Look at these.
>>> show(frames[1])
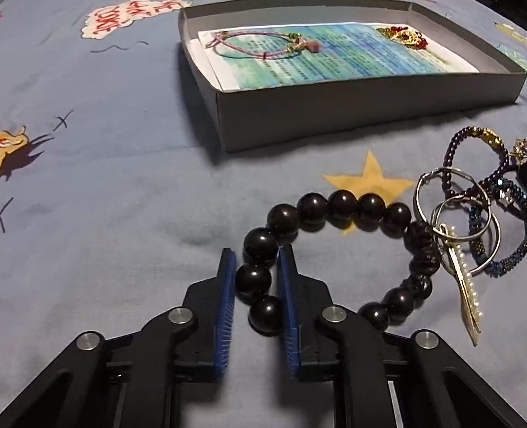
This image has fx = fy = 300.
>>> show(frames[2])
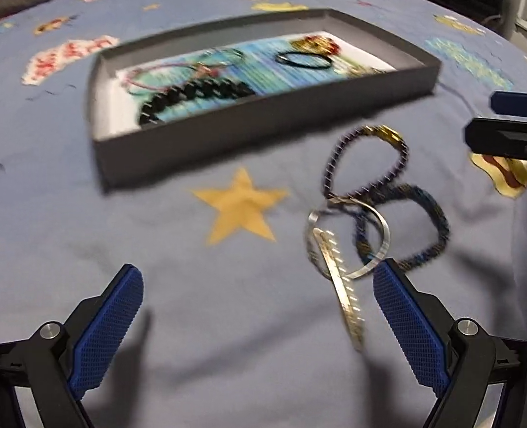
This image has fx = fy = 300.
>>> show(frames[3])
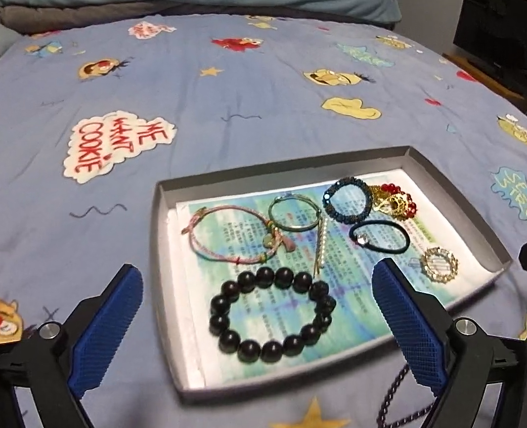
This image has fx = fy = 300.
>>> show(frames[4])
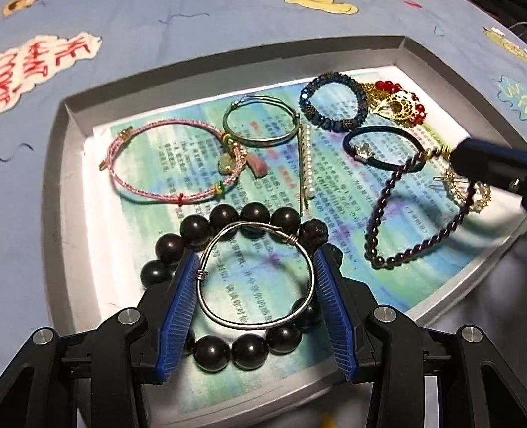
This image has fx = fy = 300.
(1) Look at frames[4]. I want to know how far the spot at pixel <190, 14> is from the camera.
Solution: 11.0 inches from the camera.
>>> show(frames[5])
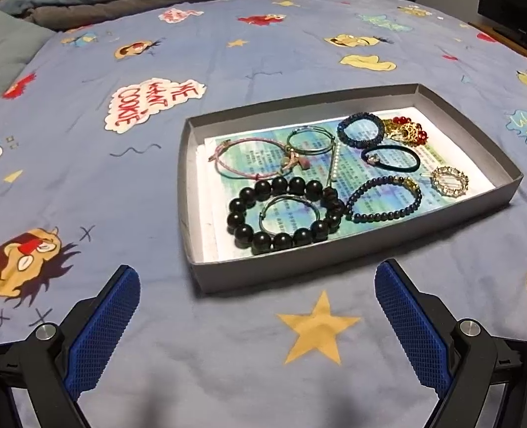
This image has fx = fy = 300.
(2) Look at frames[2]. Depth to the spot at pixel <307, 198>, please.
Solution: I'd estimate 6.9 inches.
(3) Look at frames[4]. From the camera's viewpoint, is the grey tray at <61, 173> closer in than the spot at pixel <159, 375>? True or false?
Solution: False
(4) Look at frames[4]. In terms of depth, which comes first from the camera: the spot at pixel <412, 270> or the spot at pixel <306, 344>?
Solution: The spot at pixel <306, 344> is closest.
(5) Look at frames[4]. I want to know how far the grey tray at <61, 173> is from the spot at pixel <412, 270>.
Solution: That's roughly 7.7 inches.
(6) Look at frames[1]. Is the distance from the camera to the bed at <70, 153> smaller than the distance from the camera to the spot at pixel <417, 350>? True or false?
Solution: False
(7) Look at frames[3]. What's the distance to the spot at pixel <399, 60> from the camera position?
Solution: It's about 28.4 inches away.
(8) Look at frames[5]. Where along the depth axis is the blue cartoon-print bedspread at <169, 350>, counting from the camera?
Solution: Its depth is about 7.0 inches.
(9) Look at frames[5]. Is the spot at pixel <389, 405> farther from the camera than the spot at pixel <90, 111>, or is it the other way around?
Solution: The spot at pixel <90, 111>.
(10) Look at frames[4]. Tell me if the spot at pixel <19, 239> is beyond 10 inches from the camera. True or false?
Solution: False
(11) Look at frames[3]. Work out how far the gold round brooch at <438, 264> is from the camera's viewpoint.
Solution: It's about 10.0 inches away.
